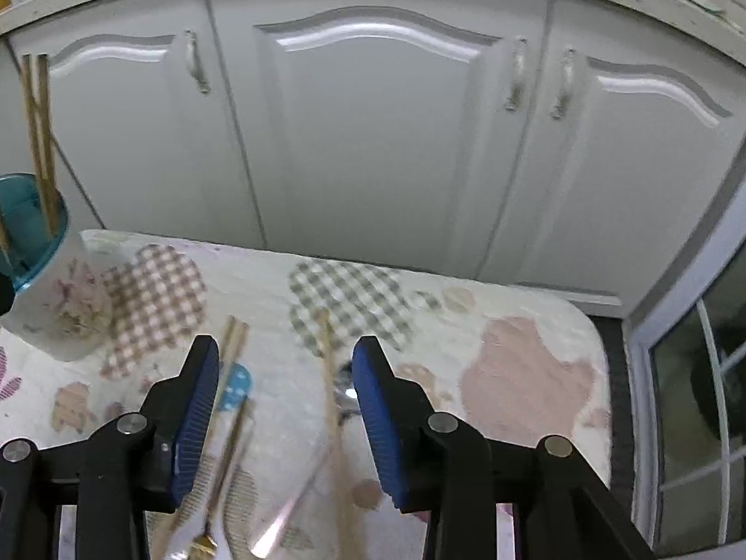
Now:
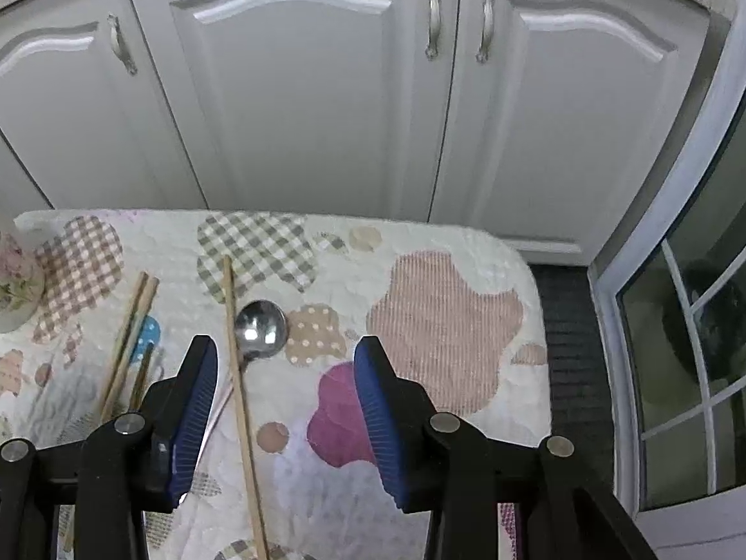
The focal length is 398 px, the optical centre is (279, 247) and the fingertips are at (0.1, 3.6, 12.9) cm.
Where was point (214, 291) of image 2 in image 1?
[309, 343]
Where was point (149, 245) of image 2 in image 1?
[235, 286]
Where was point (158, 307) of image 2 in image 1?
[248, 355]
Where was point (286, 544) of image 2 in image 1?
out of view
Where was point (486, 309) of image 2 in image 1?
[564, 375]
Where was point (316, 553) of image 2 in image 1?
out of view
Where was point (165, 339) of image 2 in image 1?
[256, 390]
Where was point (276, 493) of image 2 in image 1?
[368, 547]
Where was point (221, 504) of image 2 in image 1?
[312, 557]
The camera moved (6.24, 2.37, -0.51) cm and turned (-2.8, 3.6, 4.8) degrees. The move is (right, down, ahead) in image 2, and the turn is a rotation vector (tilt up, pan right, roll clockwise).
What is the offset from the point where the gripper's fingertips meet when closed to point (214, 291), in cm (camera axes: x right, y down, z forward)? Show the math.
Same point in image 1: (309, 343)
Lens distortion: small
Without the rotation = (309, 343) rotated by (2.8, -3.6, -4.8) degrees = (291, 321)
Shift in x = 291 - 214 = 77 px
Pixels from centre = 291 - 279 = 12 px
Depth = (focal length * move right - pixels from centre * move ahead) / shift = (398 * 6.24 - 12 * (-0.51)) / 77 = (2483.52 - (-6.12)) / 77 = 2489.64 / 77 = 32.3 cm
Right of the camera = (x - centre x) * depth / focal length = (214 - 279) * 32.3 / 398 = -5.3 cm
Down from the camera = (y - centre y) * depth / focal length = (291 - 247) * 32.3 / 398 = 3.6 cm
Offset = (right, down, depth) - fingertips = (-5.3, 3.6, 32.3) - (0.1, 3.6, 12.9) = (-5.4, 0.0, 19.4) cm
Between the fingers? no
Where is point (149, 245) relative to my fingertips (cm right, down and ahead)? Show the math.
Same point in image 1: (235, 286)
Lens distortion: too large to triangulate
Depth by eye ~ 35.7 cm
Right of the camera ~ -12.2 cm
Down from the camera ~ -0.2 cm
Offset = (right, down, depth) - fingertips = (-12.2, -0.2, 35.7) - (0.1, 3.6, 12.9) = (-12.3, -3.8, 22.8) cm
Between the fingers? no
